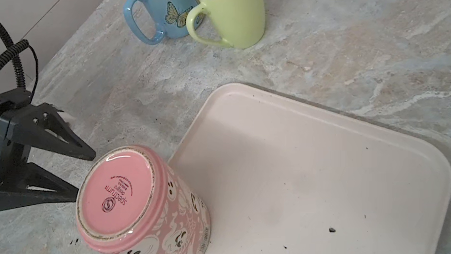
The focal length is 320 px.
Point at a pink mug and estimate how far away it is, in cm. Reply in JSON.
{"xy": [141, 216], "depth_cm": 25.0}
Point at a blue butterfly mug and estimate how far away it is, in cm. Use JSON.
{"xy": [170, 1], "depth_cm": 49.2}
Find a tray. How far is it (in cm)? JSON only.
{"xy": [292, 169], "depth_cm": 34.5}
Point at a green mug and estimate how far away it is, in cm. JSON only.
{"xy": [225, 5], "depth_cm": 40.6}
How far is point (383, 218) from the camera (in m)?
0.29
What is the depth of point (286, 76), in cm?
42.0
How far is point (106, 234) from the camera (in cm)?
25.3
